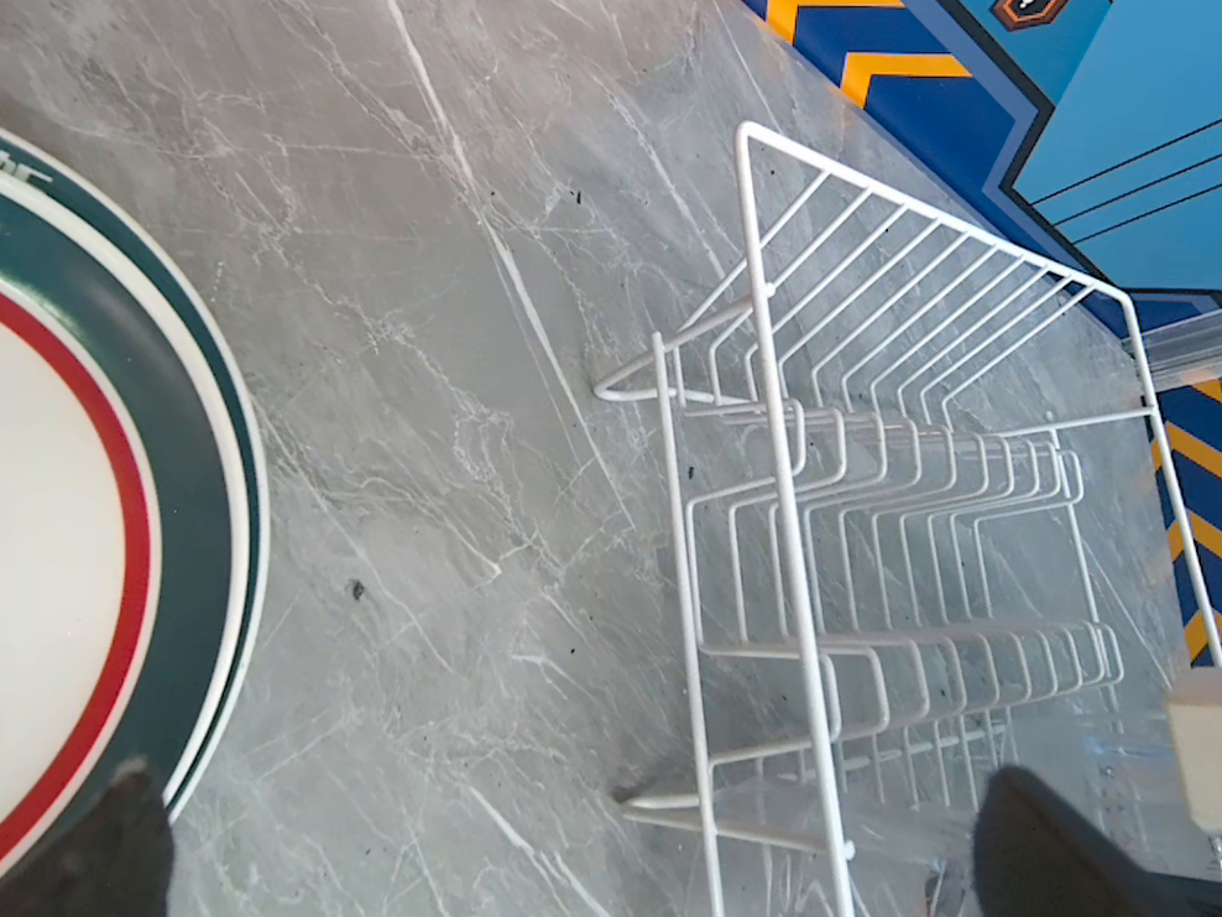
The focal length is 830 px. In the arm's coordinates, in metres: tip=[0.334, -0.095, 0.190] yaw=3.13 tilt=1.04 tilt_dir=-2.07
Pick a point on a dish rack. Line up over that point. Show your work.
Dish rack: pixel (836, 385)
Where the gripper would land: (153, 771)
Error right in the image: about 0.326 m
Error up in the image: about 0.174 m
Image right, in the arm's axes = (cos(yaw), sin(yaw)) = (cos(3.13), sin(3.13)) = (-1.000, 0.012)
Image up, in the arm's axes = (-sin(yaw), cos(yaw)) = (-0.012, -1.000)
Move = error right * image right + error up * image up = 0.326 * (-1.000, 0.012) + 0.174 * (-0.012, -1.000) = (-0.328, -0.170) m
New position = tip + move = (0.334, -0.095) + (-0.328, -0.170) = (0.006, -0.265) m
Distance to move = sqrt((-0.328)^2 + (-0.170)^2) = 0.369 m
Lined up before the move (within 0.02 m)? 0.369 >= 0.02, so no
